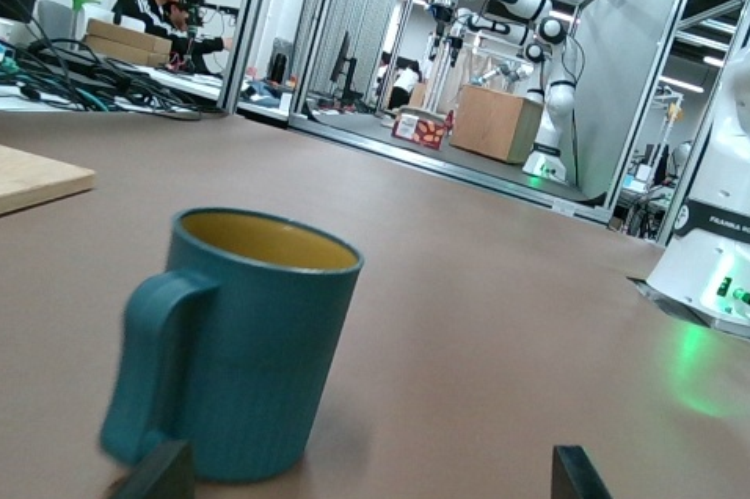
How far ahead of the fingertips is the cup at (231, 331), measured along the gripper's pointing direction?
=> About 69mm.
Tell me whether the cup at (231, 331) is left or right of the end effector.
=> I'd say left.
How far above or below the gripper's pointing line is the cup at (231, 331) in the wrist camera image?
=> The cup at (231, 331) is 15mm up.
